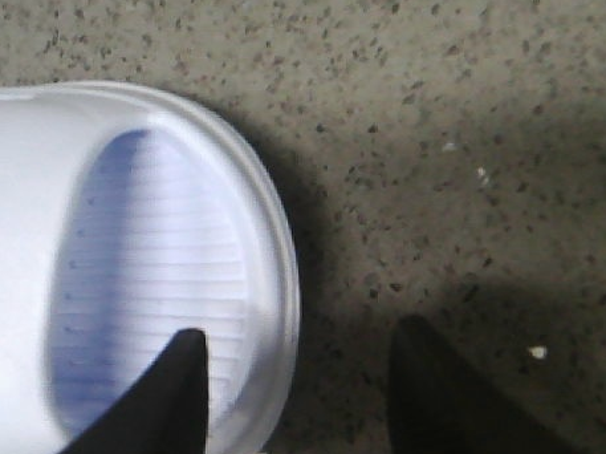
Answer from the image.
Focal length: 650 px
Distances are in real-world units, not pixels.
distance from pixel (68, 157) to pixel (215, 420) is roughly 66 mm
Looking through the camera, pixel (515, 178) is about 156 mm away.
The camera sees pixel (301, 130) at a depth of 173 mm.
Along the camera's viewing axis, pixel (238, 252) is 149 mm out.
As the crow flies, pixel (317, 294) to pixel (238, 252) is 27 mm.
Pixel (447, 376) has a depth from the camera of 92 mm.
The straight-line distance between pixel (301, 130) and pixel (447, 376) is 96 mm.
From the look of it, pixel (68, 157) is 147 mm from the camera.
